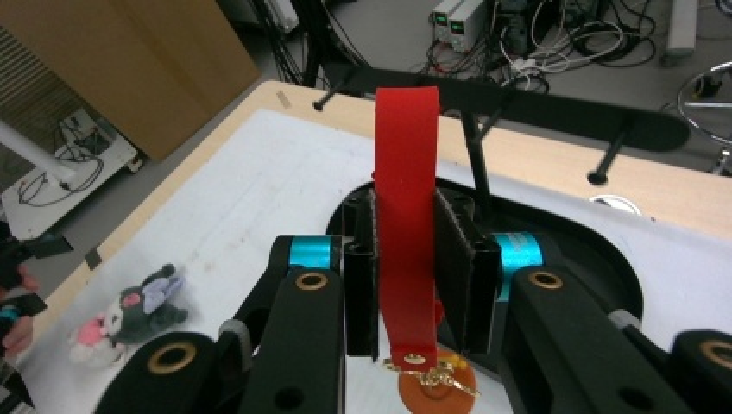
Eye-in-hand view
The z-distance from the camera to the red strap near (406, 214) is 9.5 centimetres.
The range from the camera to the surface at (232, 45) is 188.1 centimetres.
Judging by eye, the surface at (147, 292) is 43.4 centimetres from the camera.
Straight-line distance, the red strap near (406, 214) to the surface at (204, 242): 48.1 centimetres.
